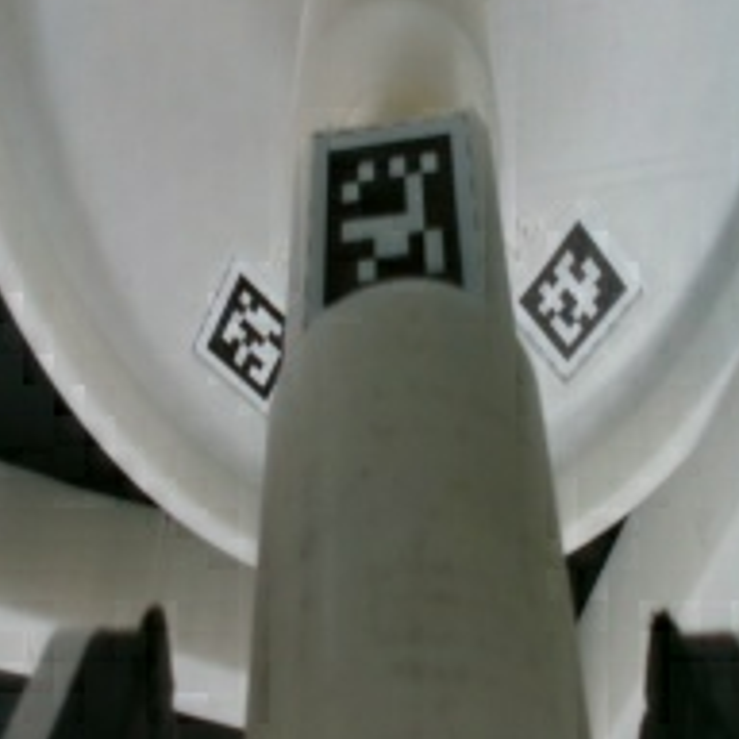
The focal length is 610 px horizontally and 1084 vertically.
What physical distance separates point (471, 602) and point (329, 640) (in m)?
0.01

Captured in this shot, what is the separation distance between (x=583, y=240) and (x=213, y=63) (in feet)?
0.31

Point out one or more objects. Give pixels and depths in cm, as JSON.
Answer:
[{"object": "leg", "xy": [394, 425], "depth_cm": 7.3}, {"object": "disc", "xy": [144, 155], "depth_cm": 14.7}]

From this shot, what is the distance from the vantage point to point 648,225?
0.15 m

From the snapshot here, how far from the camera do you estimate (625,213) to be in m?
0.15

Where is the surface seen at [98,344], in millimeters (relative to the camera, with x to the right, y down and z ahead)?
(-73, -4, 164)

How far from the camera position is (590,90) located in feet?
0.45

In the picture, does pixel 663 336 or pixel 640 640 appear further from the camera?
pixel 640 640

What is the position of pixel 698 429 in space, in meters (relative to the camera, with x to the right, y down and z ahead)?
(0.087, 0.009, 0.162)

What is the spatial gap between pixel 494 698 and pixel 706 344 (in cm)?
12.3

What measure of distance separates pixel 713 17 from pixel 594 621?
121 mm

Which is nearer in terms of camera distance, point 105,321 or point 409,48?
point 409,48

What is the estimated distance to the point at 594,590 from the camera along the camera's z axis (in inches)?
8.25

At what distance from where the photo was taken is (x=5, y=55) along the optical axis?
13.4cm

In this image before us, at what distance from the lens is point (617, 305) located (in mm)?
162

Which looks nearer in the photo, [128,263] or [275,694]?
[275,694]

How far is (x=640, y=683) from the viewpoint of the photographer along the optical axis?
7.31 inches

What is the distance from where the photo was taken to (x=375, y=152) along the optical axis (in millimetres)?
86
